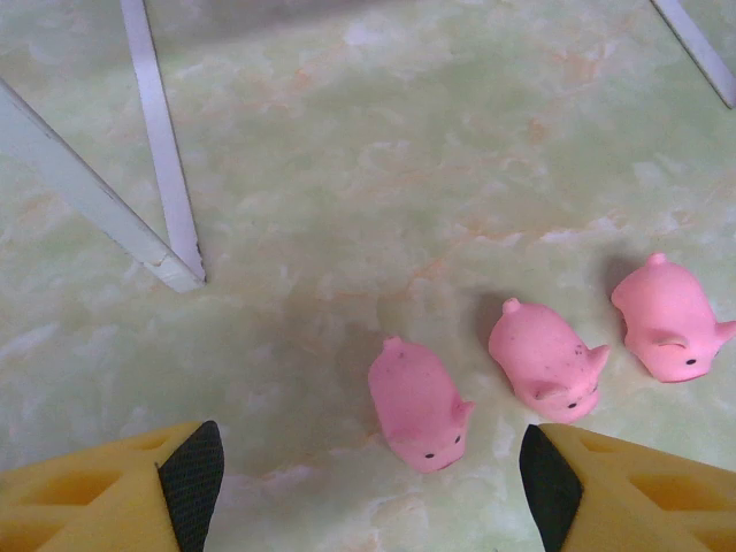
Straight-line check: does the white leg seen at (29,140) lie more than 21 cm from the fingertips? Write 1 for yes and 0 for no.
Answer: 0
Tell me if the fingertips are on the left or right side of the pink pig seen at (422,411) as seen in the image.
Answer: Left
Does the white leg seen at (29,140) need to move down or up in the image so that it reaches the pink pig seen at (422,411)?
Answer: Down
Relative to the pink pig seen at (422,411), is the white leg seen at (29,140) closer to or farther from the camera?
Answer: Closer
